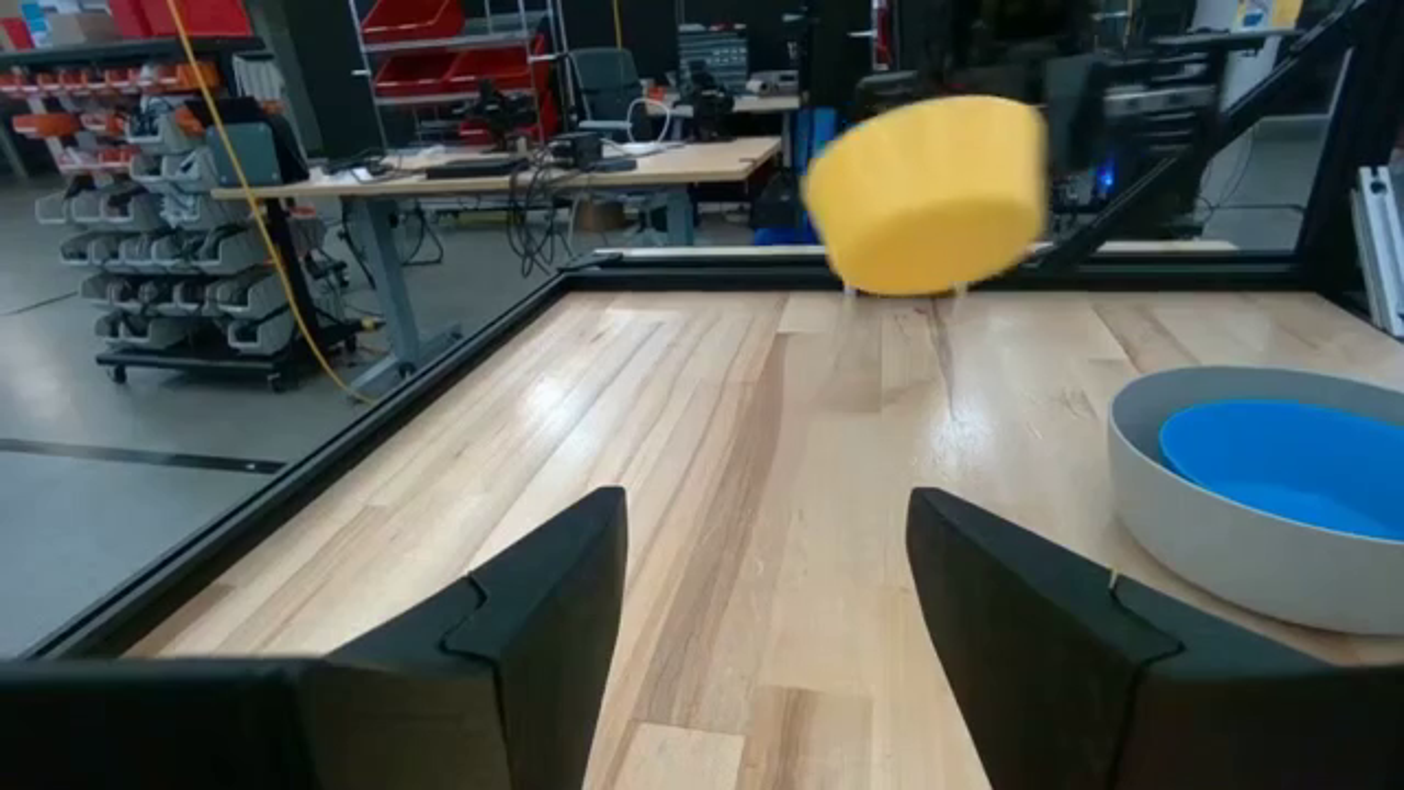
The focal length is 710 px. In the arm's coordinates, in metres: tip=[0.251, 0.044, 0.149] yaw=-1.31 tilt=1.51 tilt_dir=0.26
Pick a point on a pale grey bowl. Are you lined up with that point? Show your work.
Pale grey bowl: pixel (1229, 549)
Spot straight below the gripper: below the image
Gap right in the image ~ 0.198 m
Gap up in the image ~ 0.149 m
Image right, in the arm's axes = (cos(yaw), sin(yaw)) = (cos(-1.31), sin(-1.31)) = (0.258, -0.966)
Image up, in the arm's axes = (-sin(yaw), cos(yaw)) = (0.966, 0.258)
Move = gap right * image right + gap up * image up = 0.198 * (0.258, -0.966) + 0.149 * (0.966, 0.258) = (0.195, -0.153) m
Goal = tip + move = (0.251, 0.044) + (0.195, -0.153) = (0.446, -0.109) m
Distance to move = sqrt(0.195**2 + (-0.153)**2) = 0.248 m
Lined up (within 0.02 m)? 0.248 >= 0.02, so no
